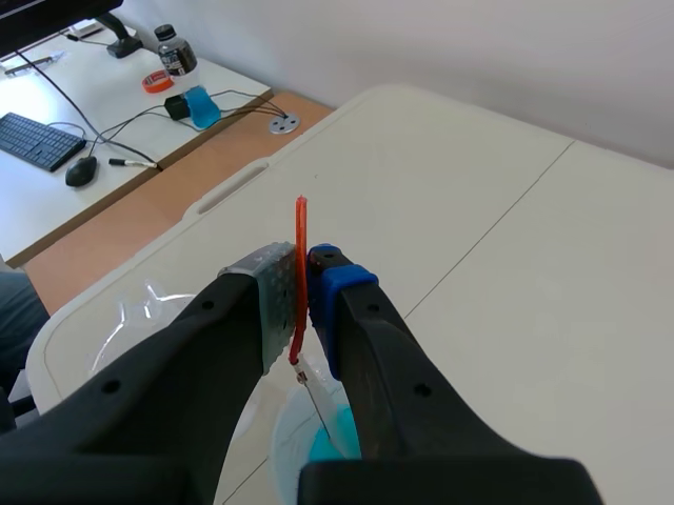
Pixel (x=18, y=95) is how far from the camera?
1268 mm
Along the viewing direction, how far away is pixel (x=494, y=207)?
400 mm
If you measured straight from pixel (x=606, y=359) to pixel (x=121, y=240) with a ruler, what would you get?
800 mm
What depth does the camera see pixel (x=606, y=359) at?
296 mm
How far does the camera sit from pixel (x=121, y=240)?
792 mm
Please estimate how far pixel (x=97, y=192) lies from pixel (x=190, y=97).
293 mm
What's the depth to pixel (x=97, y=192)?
883 mm
